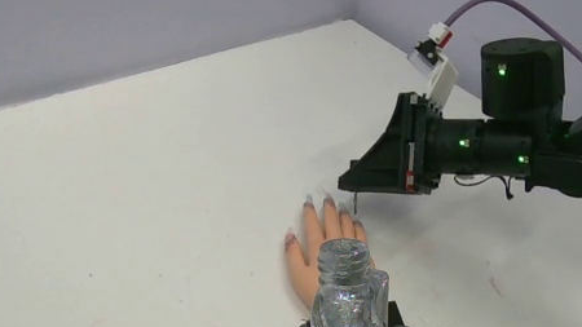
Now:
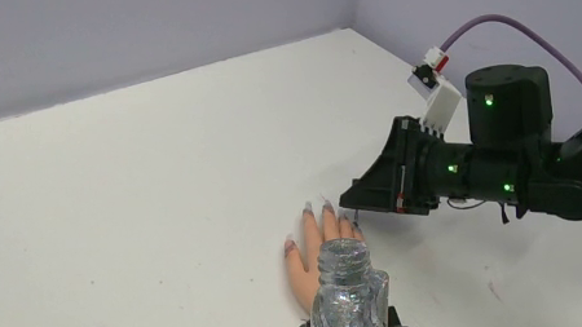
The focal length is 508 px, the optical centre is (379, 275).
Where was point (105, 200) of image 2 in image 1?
[103, 192]
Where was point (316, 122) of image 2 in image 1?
[317, 114]
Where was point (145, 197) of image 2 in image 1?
[144, 189]
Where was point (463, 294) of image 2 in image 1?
[464, 289]
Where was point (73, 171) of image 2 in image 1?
[71, 162]
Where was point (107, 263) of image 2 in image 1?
[106, 255]
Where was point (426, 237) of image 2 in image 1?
[426, 226]
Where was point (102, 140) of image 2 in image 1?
[101, 131]
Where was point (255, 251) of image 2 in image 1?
[255, 244]
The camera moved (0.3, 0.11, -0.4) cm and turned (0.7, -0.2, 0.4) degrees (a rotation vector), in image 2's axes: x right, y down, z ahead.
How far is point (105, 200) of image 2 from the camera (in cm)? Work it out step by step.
Same point in image 1: (103, 192)
Lens distortion: small
Without the rotation = (103, 192) rotated by (-0.7, 0.2, -0.4) degrees = (105, 200)
Disparity in x = 105 - 105 = 0 px, too small to triangulate
Estimated depth: about 54.0 cm
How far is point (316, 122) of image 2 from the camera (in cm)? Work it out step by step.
Same point in image 1: (317, 114)
Lens distortion: small
Without the rotation = (317, 114) rotated by (-0.7, 0.2, -0.4) degrees = (318, 121)
Disparity in x = 318 - 316 = 2 px, too small to triangulate
Estimated depth: about 72.6 cm
